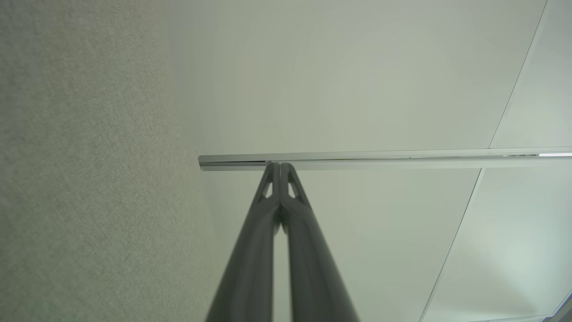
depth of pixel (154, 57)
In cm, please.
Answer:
27.9 centimeters.
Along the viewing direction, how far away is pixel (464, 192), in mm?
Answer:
708 millimeters.
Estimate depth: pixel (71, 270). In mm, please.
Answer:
150 millimeters.
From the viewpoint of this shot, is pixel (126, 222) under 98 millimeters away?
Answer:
No.
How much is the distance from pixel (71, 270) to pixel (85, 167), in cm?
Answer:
7.7 centimeters.
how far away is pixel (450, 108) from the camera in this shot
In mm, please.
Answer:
590 millimeters.
